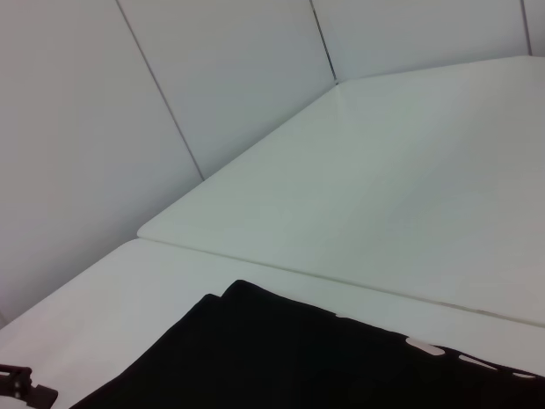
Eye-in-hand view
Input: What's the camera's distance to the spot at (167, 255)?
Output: Depth: 73.4 centimetres.
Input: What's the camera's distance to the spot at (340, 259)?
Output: Depth: 55.9 centimetres.
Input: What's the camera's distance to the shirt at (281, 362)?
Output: Depth: 45.0 centimetres.
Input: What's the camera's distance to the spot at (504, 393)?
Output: Depth: 34.4 centimetres.
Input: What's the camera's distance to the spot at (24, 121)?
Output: Depth: 76.8 centimetres.
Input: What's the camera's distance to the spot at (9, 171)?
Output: Depth: 76.4 centimetres.
